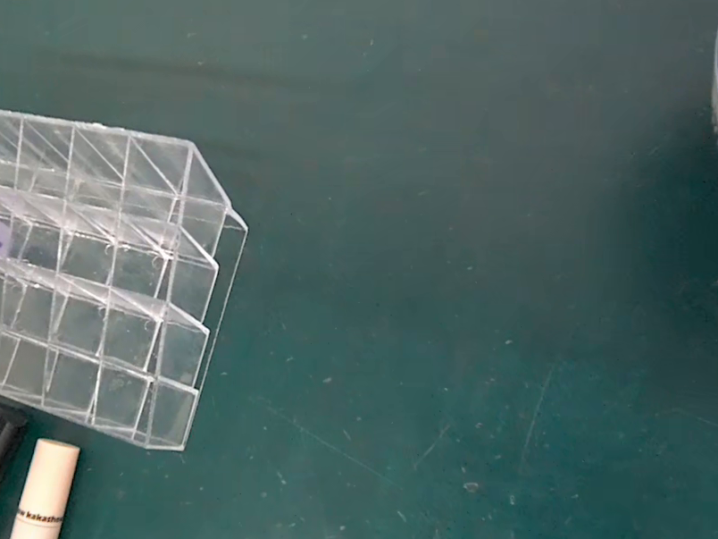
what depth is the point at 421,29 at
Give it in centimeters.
29 centimeters
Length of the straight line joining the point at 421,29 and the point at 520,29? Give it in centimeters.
4 centimeters
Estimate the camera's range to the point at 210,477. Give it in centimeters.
24 centimeters
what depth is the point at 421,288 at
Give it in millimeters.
253 millimeters
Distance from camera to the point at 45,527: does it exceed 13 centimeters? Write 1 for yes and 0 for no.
1
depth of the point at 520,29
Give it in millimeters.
283 millimeters
